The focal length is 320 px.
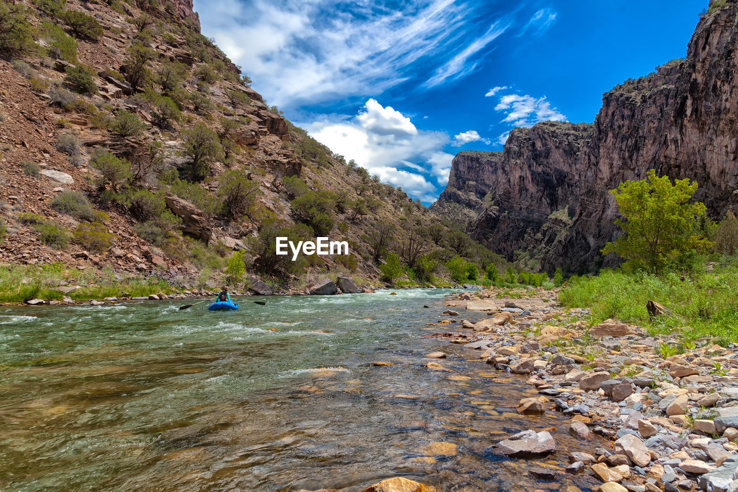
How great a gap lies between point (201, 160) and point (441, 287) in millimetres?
42782

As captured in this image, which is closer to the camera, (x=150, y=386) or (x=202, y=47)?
(x=150, y=386)

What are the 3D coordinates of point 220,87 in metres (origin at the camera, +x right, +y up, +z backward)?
(-27.19, 28.94, -58.47)

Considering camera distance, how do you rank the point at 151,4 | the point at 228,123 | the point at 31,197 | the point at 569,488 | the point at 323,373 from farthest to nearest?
the point at 151,4
the point at 228,123
the point at 31,197
the point at 323,373
the point at 569,488

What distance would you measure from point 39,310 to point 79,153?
17.3m

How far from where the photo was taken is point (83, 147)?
26125 mm

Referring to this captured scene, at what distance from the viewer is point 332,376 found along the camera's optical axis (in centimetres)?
725

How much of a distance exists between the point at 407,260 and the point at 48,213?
47632 mm

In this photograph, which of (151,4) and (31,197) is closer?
(31,197)

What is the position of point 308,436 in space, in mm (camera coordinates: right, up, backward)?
(-852, -2689, -4512)

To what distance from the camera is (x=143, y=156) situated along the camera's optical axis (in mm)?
30016

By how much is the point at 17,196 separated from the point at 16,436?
890 inches

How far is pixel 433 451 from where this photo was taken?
4164 millimetres

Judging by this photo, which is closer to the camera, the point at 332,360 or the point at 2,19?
the point at 332,360

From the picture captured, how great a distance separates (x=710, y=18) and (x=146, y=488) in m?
96.7

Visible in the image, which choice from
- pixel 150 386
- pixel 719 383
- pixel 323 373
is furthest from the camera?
pixel 323 373

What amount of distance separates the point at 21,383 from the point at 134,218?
2335 cm

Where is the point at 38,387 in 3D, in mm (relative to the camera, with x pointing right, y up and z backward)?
(-6066, -2591, -5855)

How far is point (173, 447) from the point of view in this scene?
4109mm

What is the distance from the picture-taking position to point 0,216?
56.6 feet

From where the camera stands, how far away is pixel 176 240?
26938 mm

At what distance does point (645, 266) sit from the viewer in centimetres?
2044

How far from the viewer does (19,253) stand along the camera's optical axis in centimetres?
1684
